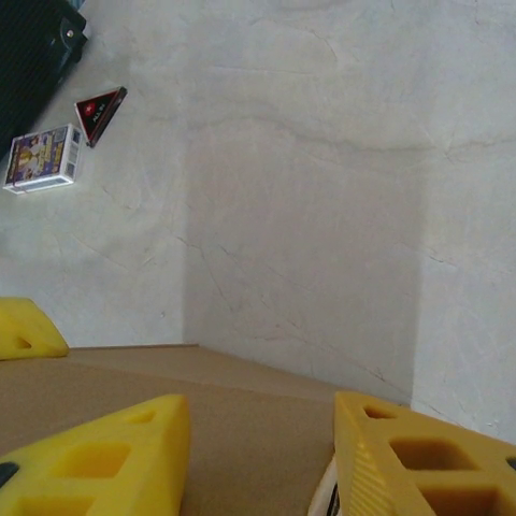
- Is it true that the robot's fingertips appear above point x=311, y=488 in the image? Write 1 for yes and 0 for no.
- 1
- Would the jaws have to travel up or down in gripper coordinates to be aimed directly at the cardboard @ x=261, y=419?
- down
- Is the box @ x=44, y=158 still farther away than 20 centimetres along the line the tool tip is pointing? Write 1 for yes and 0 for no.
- 1
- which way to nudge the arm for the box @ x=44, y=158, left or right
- left
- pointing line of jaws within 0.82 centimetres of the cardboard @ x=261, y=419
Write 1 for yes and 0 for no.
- 0
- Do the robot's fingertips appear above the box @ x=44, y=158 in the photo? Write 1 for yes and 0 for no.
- 0
